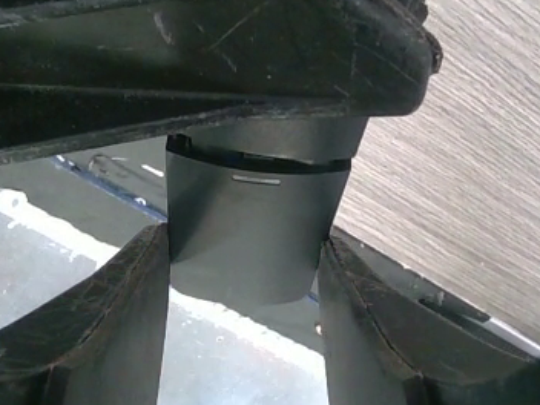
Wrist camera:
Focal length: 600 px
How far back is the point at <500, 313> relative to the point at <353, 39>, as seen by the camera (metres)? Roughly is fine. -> about 0.29 m
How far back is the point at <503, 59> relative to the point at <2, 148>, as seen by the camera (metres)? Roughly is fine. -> about 0.17 m
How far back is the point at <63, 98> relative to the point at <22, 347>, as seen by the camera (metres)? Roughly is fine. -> about 0.02 m
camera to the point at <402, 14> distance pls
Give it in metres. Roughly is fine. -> about 0.09 m
